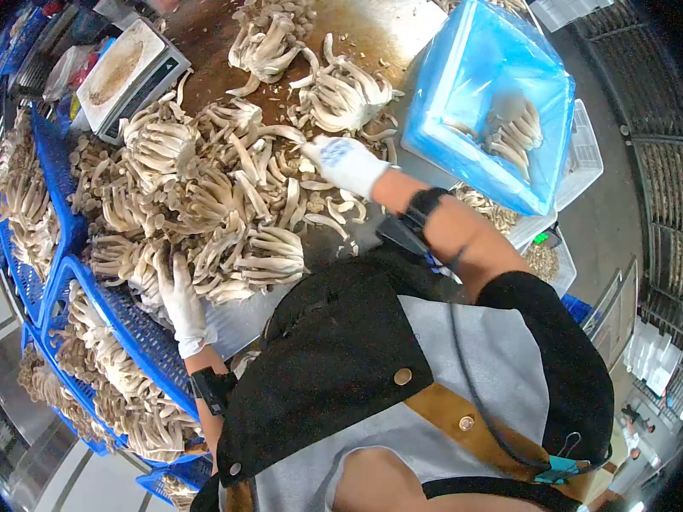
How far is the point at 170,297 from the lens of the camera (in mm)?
326

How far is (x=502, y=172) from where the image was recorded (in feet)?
1.198

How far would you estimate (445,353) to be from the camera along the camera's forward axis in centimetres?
19.1

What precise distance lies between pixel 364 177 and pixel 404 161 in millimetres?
281

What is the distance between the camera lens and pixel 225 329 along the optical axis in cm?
55.9

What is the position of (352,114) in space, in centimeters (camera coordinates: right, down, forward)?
(2.1, -23.8, 39.6)

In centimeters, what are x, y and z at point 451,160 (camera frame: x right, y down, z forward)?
(17.9, -15.5, 38.0)

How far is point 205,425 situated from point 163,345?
30.1 centimetres

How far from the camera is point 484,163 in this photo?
0.356m

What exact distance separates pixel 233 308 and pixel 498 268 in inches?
20.58

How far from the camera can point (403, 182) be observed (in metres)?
0.347

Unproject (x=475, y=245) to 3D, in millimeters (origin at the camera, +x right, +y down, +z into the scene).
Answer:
(158, -13, 279)

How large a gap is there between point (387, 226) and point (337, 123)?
0.210 meters

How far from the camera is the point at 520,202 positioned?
16.01 inches

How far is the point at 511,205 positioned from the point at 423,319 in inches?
14.80

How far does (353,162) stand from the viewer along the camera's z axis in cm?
35.7

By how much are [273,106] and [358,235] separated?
32.3cm

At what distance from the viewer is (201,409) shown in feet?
1.022
